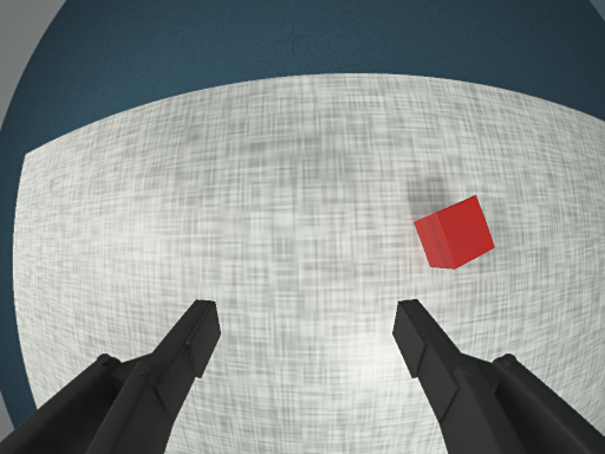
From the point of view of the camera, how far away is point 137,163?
26.7 centimetres

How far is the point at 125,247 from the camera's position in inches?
10.10

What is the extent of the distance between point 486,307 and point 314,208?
201mm

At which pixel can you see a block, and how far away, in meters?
(455,234), 0.173 meters

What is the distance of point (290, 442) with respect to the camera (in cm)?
21.4

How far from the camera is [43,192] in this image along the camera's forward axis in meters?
0.289

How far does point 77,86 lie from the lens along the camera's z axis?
149.6 cm

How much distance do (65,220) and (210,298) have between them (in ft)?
0.884

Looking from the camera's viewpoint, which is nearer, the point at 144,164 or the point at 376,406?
the point at 376,406

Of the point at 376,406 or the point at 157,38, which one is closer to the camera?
the point at 376,406

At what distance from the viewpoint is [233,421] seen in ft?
0.731

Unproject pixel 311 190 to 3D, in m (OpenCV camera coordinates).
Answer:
(0.008, -0.033, 0.242)

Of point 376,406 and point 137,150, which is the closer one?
point 376,406

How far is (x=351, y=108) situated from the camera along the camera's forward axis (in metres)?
0.248

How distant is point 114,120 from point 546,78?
2.382m

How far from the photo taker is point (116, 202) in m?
0.265

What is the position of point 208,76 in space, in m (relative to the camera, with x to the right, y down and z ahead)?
(-0.553, -0.887, 1.312)

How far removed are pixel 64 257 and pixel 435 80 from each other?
0.537 metres
